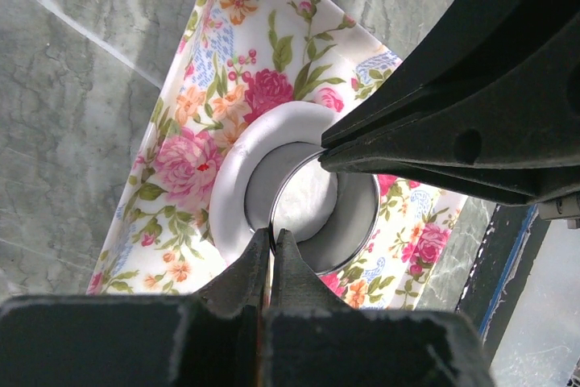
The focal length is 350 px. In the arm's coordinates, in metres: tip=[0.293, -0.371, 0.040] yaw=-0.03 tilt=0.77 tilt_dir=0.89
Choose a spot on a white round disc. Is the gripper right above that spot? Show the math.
White round disc: at (304, 197)
Where the gripper would land: (247, 214)
Offset right in the picture ≈ 0.025 m
Offset up in the picture ≈ 0.008 m
Picture right, in the arm's axes = (cos(yaw), sin(yaw)) = (cos(-0.03), sin(-0.03)) = (1.000, -0.030)
Picture up, in the arm's axes = (-sin(yaw), cos(yaw)) = (0.030, 1.000)
Move = offset right × picture right + offset up × picture up = 0.025 × (1.000, -0.030) + 0.008 × (0.030, 1.000) = (0.025, 0.007) m
Goal = tip + move = (0.293, -0.371) + (0.025, 0.007) = (0.318, -0.364) m
Length of the move = √(0.025² + 0.007²) = 0.026 m
Lined up (within 0.02 m)? 0.026 ≥ 0.02, so no
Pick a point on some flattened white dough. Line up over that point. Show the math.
Flattened white dough: at (228, 185)
Where the gripper would land: (247, 214)
Offset right in the picture ≈ -0.017 m
Offset up in the picture ≈ 0.021 m
Picture right, in the arm's axes = (cos(yaw), sin(yaw)) = (cos(-0.03), sin(-0.03)) = (1.000, -0.030)
Picture up, in the arm's axes = (-sin(yaw), cos(yaw)) = (0.030, 1.000)
Move = offset right × picture right + offset up × picture up = -0.017 × (1.000, -0.030) + 0.021 × (0.030, 1.000) = (-0.016, 0.022) m
Goal = tip + move = (0.293, -0.371) + (-0.016, 0.022) = (0.277, -0.349) m
Length of the move = √((-0.016)² + 0.022²) = 0.027 m
Lined up to begin with (within 0.02 m)? 0.027 ≥ 0.02, so no
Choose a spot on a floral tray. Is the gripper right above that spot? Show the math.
Floral tray: at (184, 137)
Where the gripper would land: (247, 214)
Offset right in the picture ≈ -0.030 m
Offset up in the picture ≈ 0.040 m
Picture right, in the arm's axes = (cos(yaw), sin(yaw)) = (cos(-0.03), sin(-0.03)) = (1.000, -0.030)
Picture up, in the arm's axes = (-sin(yaw), cos(yaw)) = (0.030, 1.000)
Move = offset right × picture right + offset up × picture up = -0.030 × (1.000, -0.030) + 0.040 × (0.030, 1.000) = (-0.029, 0.041) m
Goal = tip + move = (0.293, -0.371) + (-0.029, 0.041) = (0.264, -0.330) m
Length of the move = √((-0.029)² + 0.041²) = 0.050 m
Lined up (within 0.02 m)? 0.050 ≥ 0.02, so no
